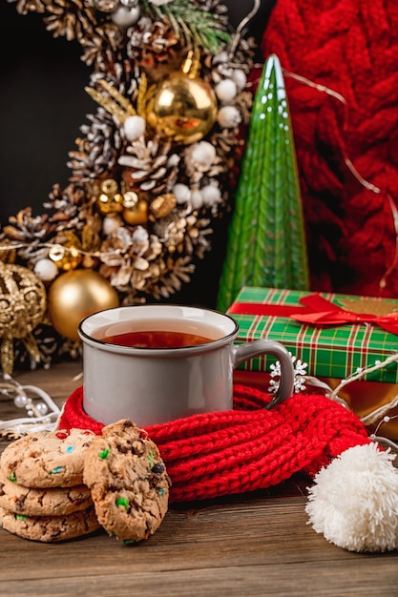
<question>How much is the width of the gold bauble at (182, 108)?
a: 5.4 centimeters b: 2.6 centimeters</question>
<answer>a</answer>
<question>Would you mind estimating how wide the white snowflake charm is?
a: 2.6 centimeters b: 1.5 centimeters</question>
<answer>a</answer>
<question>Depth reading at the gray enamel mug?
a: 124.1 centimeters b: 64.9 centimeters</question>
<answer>b</answer>
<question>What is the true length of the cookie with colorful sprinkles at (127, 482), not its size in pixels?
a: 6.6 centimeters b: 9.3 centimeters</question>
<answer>a</answer>
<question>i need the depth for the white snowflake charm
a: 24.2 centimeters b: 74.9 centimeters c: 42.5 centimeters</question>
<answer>b</answer>
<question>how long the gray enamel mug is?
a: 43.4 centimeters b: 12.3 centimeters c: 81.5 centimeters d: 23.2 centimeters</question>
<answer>b</answer>
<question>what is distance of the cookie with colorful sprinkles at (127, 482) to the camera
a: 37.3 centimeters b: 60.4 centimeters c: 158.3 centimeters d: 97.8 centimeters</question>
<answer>b</answer>
